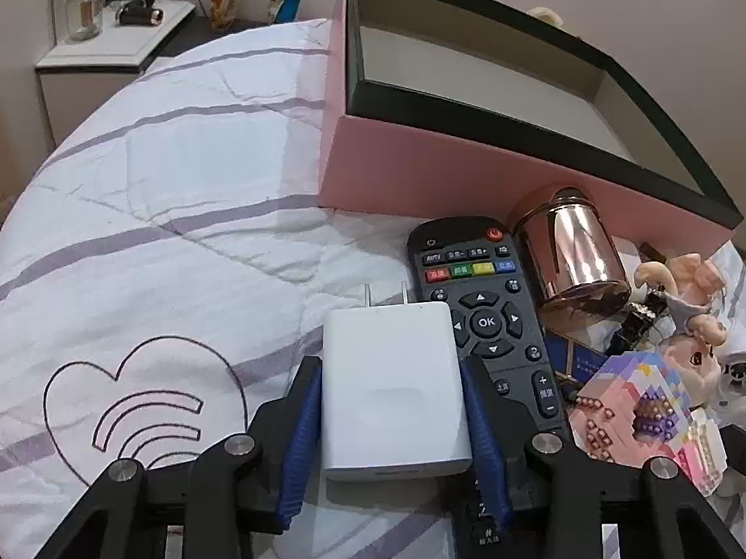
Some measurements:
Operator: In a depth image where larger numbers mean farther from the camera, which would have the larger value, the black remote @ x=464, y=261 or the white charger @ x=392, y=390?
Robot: the black remote
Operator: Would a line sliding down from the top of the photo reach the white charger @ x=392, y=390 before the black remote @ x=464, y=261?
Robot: no
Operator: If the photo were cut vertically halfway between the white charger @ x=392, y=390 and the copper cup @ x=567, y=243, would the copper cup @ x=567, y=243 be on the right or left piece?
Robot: right
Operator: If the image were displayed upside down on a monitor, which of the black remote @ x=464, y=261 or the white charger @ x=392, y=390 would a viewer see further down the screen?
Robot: the black remote
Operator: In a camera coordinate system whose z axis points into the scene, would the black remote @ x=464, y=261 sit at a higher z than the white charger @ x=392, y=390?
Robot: yes
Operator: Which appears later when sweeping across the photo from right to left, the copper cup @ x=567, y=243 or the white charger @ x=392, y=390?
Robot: the white charger
